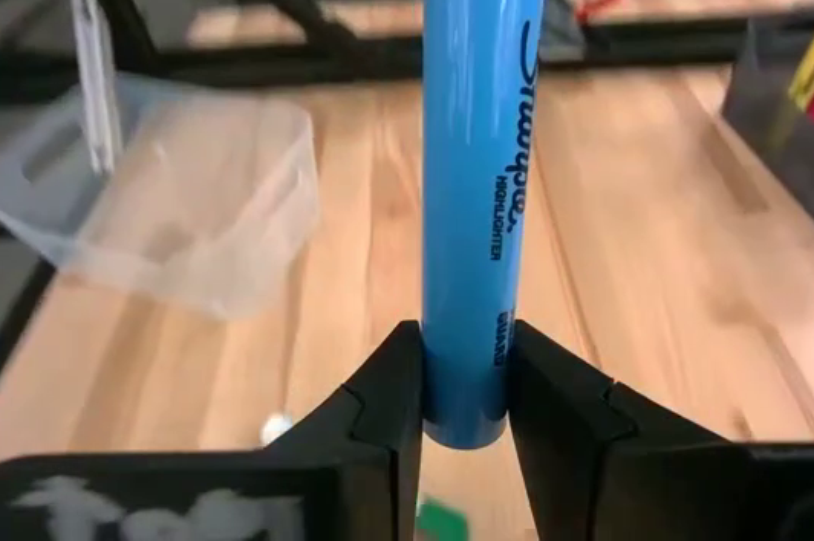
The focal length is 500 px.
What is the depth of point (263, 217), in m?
0.305
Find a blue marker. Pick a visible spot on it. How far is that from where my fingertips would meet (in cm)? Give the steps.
Where the fingertips would meet: pixel (471, 347), depth ≈ 10.9 cm
Blue marker: pixel (464, 190), depth ≈ 7.7 cm
Ahead = object depth − fingertip depth = 7.7 − 10.9 = -3.2 cm
Right of the fingertips ≈ -0.4 cm
Down from the fingertips ≈ -3.0 cm
Total distance = √(ahead² + right² + down²) = √((-3.2)² + (-0.4)² + (-3.0)²) = 4.4 cm
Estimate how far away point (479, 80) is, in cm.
7.0
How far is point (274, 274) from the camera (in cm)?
34.3
